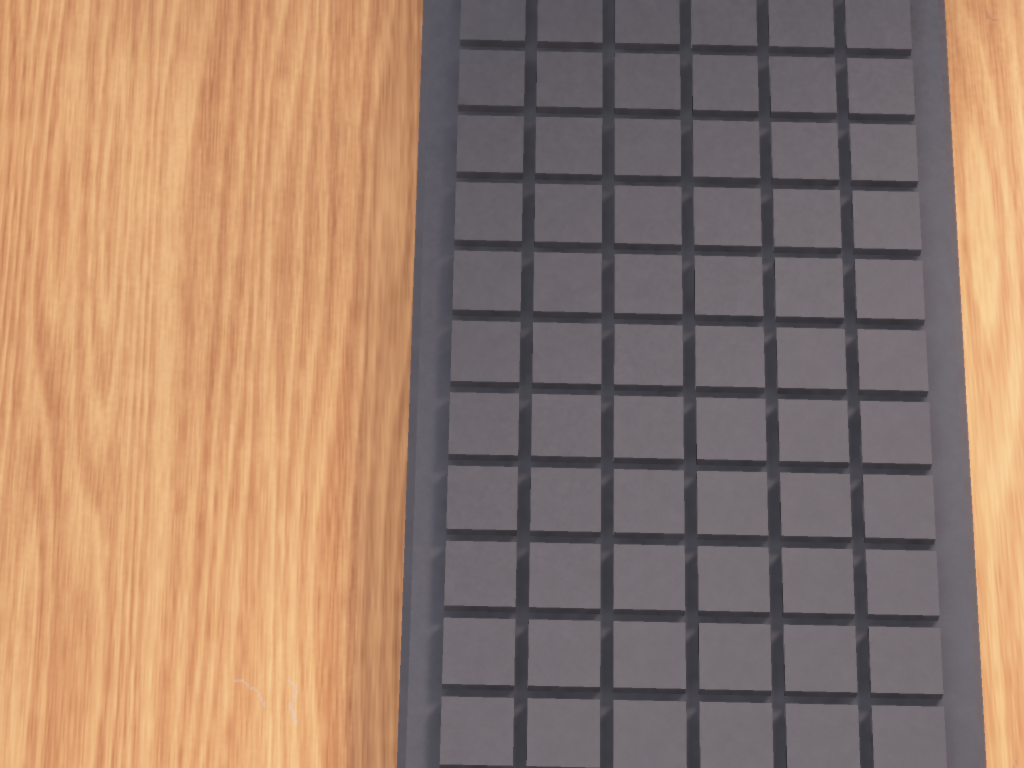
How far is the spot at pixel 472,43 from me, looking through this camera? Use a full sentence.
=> The spot at pixel 472,43 lies at roughly 0.817 metres from the camera.
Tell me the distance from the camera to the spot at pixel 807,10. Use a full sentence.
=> The spot at pixel 807,10 sits 0.821 metres from the camera.
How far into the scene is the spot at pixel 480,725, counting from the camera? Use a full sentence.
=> In camera coordinates, the spot at pixel 480,725 has a depth of 0.730 metres.
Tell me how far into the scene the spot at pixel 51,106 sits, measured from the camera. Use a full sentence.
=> In this image, the depth of the spot at pixel 51,106 is roughly 0.825 metres.
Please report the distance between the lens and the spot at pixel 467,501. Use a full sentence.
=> The estimated depth of the spot at pixel 467,501 from the camera is 0.756 metres.
